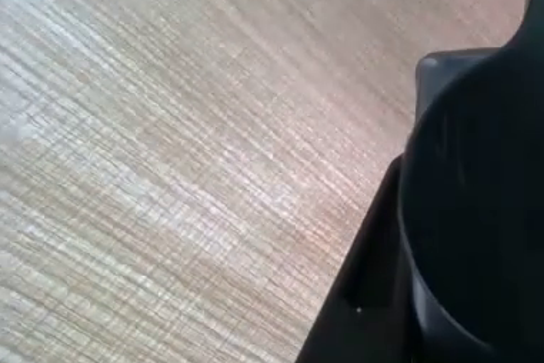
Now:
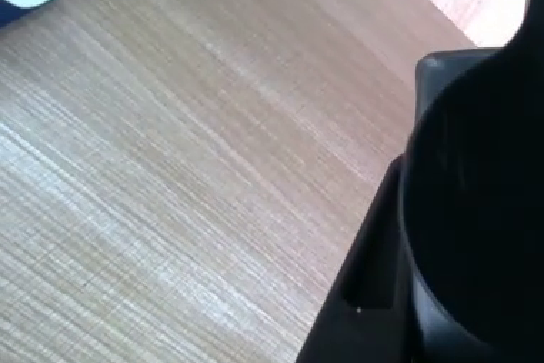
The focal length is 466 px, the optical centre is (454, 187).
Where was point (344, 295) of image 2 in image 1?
on the gripper
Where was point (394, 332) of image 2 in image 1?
on the gripper
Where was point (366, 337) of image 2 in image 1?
on the gripper
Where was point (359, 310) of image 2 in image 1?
on the gripper
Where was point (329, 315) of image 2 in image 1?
on the gripper
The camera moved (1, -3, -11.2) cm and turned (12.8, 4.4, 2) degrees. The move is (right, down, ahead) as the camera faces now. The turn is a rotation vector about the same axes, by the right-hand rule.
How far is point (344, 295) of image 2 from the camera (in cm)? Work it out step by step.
Match in image 1: it moves with the camera, so can't triangulate
Depth by eye ≈ 8.5 cm
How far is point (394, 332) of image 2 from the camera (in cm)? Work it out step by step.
Match in image 1: it moves with the camera, so can't triangulate
Depth by eye ≈ 7.8 cm
